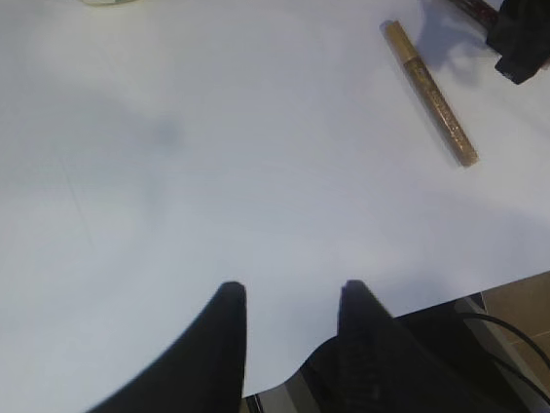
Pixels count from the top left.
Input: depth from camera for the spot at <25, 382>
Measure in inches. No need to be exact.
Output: 14 in
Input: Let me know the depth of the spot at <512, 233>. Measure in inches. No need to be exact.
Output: 16 in
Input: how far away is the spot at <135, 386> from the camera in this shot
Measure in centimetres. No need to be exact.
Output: 8 cm
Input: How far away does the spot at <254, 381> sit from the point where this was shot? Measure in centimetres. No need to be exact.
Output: 38 cm
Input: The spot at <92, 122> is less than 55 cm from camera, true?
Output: Yep
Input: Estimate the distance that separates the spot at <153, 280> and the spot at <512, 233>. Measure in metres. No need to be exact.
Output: 0.29 m
